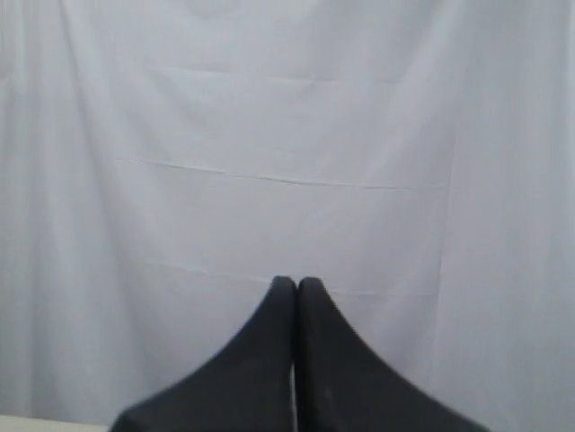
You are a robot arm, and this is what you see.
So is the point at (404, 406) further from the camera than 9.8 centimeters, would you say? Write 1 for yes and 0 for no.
0
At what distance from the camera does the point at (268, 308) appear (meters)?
Its depth is about 0.098 meters.
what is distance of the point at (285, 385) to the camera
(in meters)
I'd estimate 0.069 meters.
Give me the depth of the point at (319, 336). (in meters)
The depth is 0.086 meters.
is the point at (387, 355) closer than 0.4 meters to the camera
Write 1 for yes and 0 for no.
0
